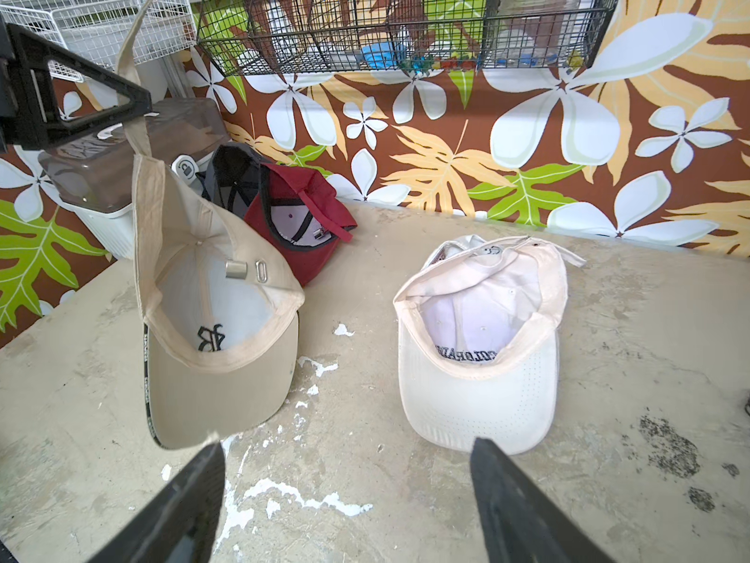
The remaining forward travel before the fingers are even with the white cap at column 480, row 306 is 13 inches.
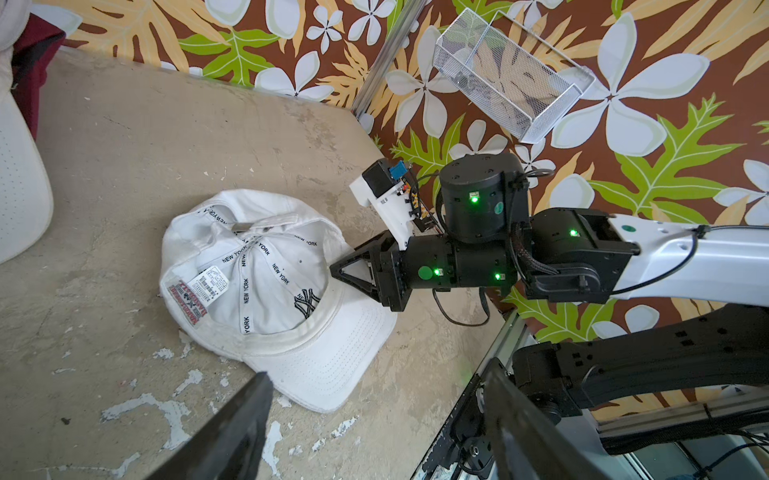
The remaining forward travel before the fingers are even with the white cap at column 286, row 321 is 8 inches.
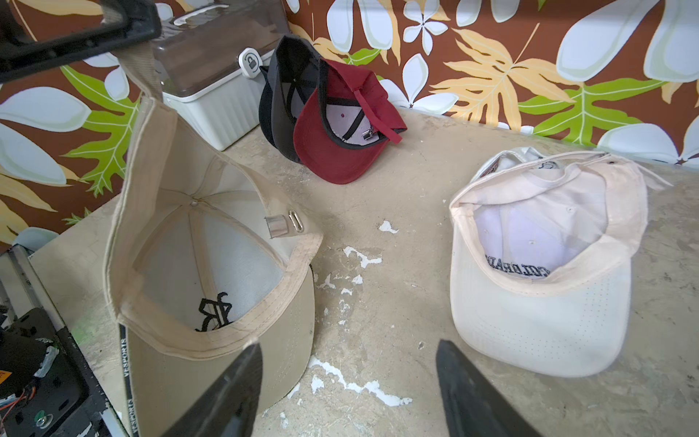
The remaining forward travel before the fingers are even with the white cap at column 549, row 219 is 10 inches.
